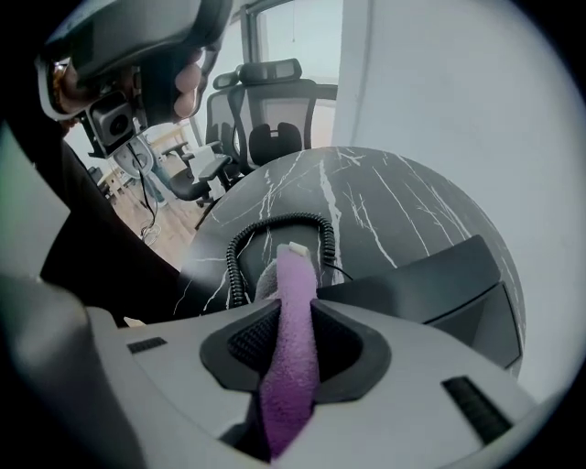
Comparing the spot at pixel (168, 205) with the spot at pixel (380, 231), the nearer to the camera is the spot at pixel (380, 231).
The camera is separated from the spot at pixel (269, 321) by 3.4 inches.
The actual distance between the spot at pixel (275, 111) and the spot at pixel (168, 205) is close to 67.1 inches.
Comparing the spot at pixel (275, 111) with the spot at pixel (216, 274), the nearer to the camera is the spot at pixel (216, 274).
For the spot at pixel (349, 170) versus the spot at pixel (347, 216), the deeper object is the spot at pixel (349, 170).
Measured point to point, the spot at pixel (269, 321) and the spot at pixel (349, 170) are 13.5 inches apart.
